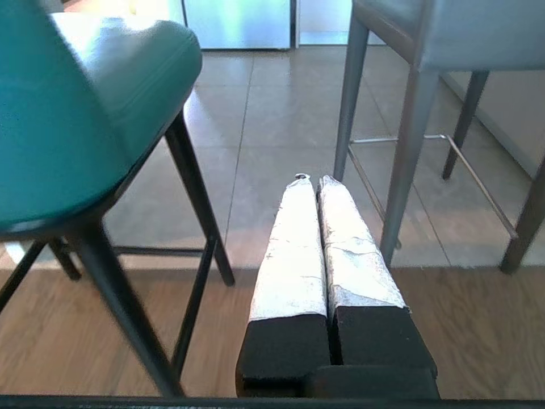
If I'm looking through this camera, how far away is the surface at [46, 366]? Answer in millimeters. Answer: 768 mm
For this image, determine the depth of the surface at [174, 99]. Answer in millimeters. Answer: 436 mm
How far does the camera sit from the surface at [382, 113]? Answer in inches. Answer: 63.3 in
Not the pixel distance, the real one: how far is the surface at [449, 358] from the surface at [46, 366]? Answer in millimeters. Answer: 845 mm
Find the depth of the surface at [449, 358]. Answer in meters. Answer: 0.754 m
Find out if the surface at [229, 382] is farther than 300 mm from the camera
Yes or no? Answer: Yes
